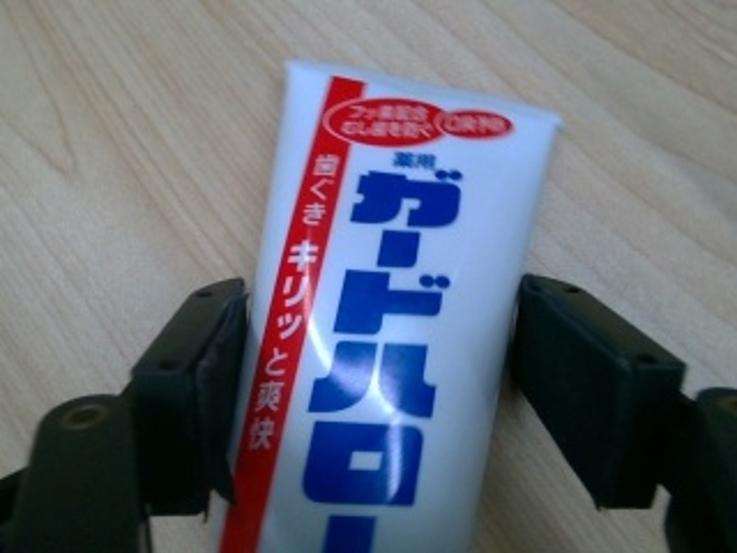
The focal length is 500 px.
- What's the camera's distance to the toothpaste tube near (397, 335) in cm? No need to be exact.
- 8 centimeters.
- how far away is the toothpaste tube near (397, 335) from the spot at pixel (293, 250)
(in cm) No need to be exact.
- 2 centimeters.
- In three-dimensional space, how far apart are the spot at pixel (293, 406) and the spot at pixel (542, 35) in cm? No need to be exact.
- 10 centimeters.
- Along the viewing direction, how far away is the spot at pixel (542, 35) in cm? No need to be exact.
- 12 centimeters.
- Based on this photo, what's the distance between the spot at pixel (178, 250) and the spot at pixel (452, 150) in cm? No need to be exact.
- 6 centimeters.
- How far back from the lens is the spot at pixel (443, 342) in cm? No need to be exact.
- 8 centimeters.
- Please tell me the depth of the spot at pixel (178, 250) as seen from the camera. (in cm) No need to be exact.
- 11 centimeters.
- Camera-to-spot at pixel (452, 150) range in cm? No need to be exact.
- 9 centimeters.
